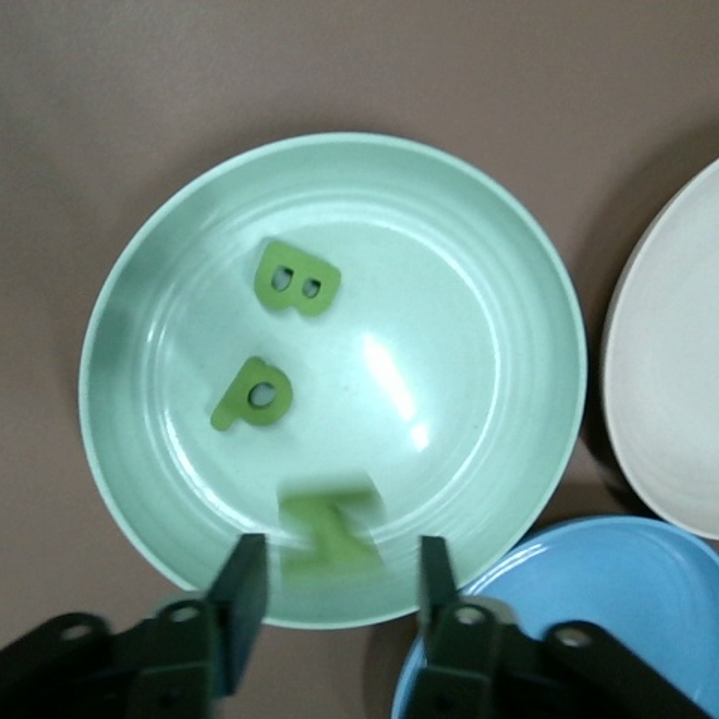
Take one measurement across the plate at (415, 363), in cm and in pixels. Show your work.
Real span ≈ 19.4 cm
Edges: (105, 501), (556, 258)
Span in the image = sqrt((556 - 105)^2 + (501 - 258)^2) = 512 px
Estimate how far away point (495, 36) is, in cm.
23.4
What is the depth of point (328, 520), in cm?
25.3
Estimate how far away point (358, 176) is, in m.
0.217
